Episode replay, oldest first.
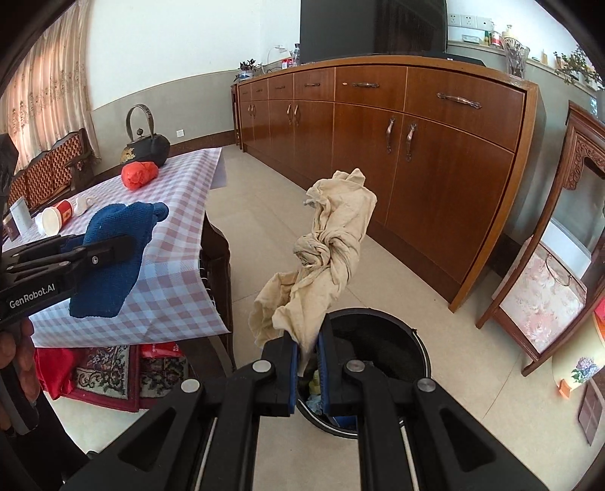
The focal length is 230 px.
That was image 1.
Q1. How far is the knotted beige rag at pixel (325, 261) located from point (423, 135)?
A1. The real-world distance between the knotted beige rag at pixel (325, 261) and point (423, 135) is approximately 26.5 in.

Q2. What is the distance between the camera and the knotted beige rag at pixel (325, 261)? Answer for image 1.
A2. The scene depth at the knotted beige rag at pixel (325, 261) is 5.1 in.

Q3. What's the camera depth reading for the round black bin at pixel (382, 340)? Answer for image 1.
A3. The round black bin at pixel (382, 340) is at a depth of 17.1 in.

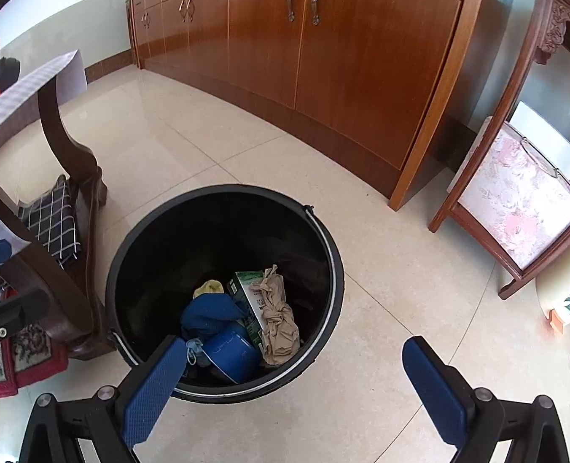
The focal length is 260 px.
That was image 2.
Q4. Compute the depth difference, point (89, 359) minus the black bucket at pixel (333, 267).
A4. The difference in camera distance, point (89, 359) minus the black bucket at pixel (333, 267), is 4.6 in.

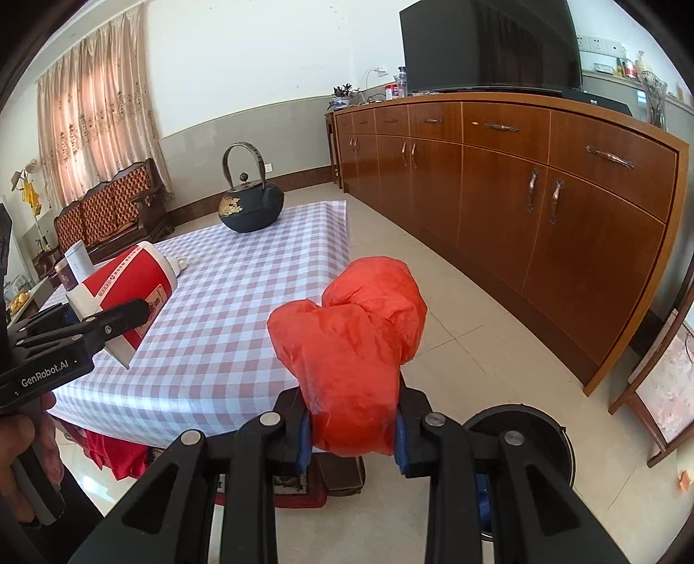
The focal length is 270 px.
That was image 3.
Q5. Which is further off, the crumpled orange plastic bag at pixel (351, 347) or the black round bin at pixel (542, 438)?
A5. Between the crumpled orange plastic bag at pixel (351, 347) and the black round bin at pixel (542, 438), the object deeper in the scene is the black round bin.

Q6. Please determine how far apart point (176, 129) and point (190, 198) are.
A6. The vector from point (176, 129) to point (190, 198) has a length of 30.2 in.

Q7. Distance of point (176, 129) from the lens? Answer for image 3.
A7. Measured from the camera, point (176, 129) is 70.7 in away.

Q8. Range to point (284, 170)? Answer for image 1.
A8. From the lens, point (284, 170) is about 59.7 in away.

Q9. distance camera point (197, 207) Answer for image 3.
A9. Along the camera's viewing axis, point (197, 207) is 91.4 in out.

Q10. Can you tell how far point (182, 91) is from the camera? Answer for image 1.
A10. In camera coordinates, point (182, 91) has a depth of 70.4 in.

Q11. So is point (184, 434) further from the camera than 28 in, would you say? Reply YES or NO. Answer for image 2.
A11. NO

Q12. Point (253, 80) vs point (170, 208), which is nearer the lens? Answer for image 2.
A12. For point (253, 80) versus point (170, 208), closer to the camera is point (170, 208).

